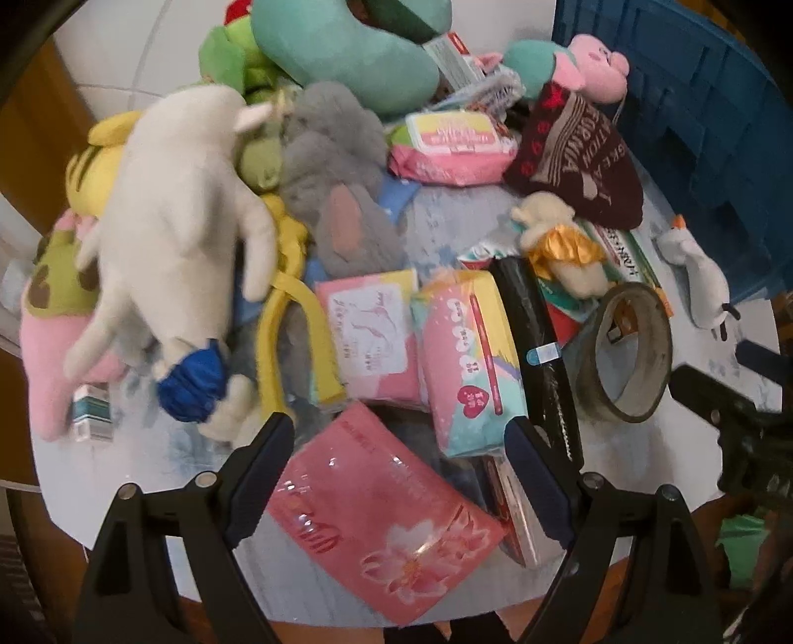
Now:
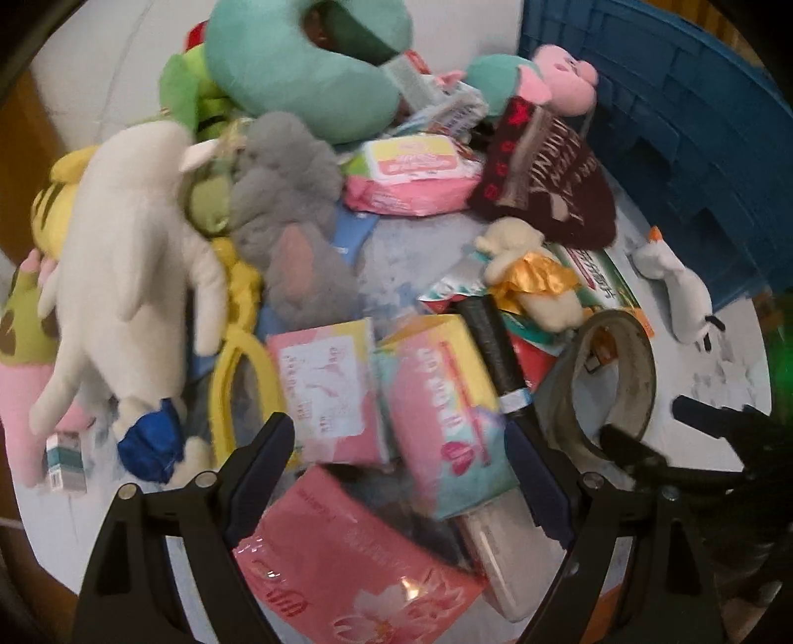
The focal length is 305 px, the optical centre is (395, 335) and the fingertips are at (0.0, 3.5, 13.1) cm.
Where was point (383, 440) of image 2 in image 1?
[422, 378]
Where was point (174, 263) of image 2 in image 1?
[226, 214]
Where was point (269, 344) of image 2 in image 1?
[318, 290]
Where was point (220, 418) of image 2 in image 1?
[267, 357]
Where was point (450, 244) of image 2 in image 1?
[487, 213]
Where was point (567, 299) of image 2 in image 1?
[594, 270]
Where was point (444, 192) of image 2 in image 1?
[482, 165]
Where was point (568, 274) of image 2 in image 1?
[595, 247]
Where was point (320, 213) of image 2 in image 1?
[368, 176]
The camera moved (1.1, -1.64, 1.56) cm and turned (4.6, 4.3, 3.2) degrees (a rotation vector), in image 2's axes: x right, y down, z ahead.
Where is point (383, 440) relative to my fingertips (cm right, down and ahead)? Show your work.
In image 1: (422, 378)
Lens distortion: too large to triangulate
Depth by eye: about 14.8 cm
Right of the camera: about -0.6 cm
Down from the camera: about 5.3 cm
From the fingertips = (right, down, depth) - fingertips = (-0.6, 5.3, 14.8) - (0.0, 3.5, 13.1) = (-0.6, 1.8, 1.7) cm
Between the fingers? no
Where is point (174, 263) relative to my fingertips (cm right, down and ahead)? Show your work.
In image 1: (226, 214)
Lens distortion: too large to triangulate
Depth by eye: about 15.7 cm
Right of the camera: about -14.5 cm
Down from the camera: about -4.7 cm
From the fingertips = (right, down, depth) - fingertips = (-14.5, -4.7, 15.7) - (0.0, 3.5, 13.1) = (-14.5, -8.2, 2.6) cm
Between the fingers? no
